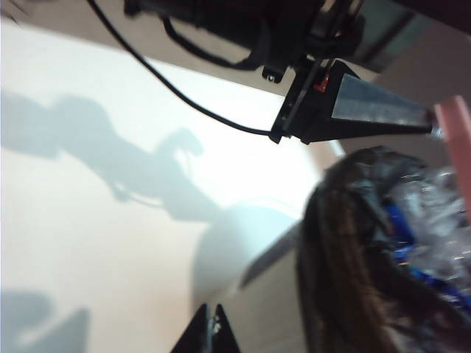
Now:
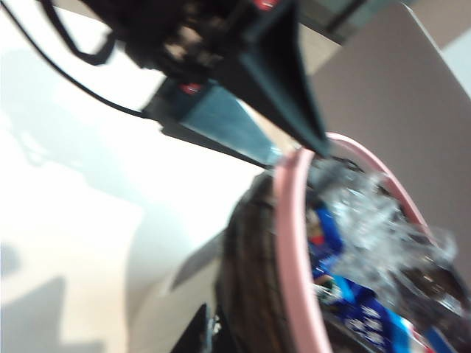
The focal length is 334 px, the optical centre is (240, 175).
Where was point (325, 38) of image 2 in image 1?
[363, 68]
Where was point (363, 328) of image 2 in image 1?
hidden
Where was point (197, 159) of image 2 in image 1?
[251, 176]
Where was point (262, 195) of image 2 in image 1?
[339, 181]
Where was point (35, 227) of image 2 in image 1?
[114, 233]
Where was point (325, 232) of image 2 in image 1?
[396, 227]
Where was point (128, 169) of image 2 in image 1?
[191, 184]
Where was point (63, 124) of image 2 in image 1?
[135, 144]
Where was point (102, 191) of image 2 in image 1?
[169, 203]
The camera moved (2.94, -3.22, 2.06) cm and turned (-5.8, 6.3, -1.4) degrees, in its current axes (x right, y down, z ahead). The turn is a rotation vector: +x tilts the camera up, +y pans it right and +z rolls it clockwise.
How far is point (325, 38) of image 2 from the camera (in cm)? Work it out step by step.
Same point in image 1: (363, 68)
Lens distortion: small
With the camera's turn undone = (363, 68) rotated by (5.8, -6.3, 1.4) degrees = (329, 36)
Disparity in x = 329 − 325 = 4 px, too small to triangulate
Depth by eye ≈ 376.9 cm
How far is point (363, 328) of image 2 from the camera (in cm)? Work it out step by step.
Same point in image 1: hidden, so can't triangulate
Depth by eye ≈ 24.8 cm
